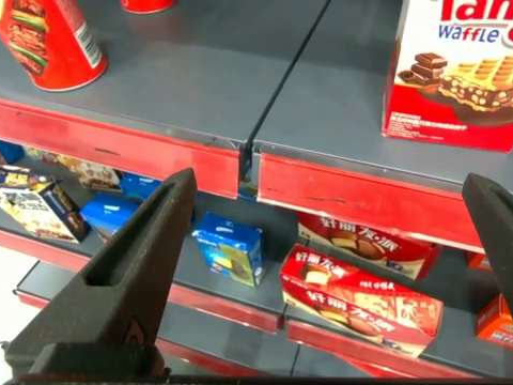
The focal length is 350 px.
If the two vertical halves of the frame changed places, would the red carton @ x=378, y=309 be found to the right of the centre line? no
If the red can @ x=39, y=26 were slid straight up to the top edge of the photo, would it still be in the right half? no
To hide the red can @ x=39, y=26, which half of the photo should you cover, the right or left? left
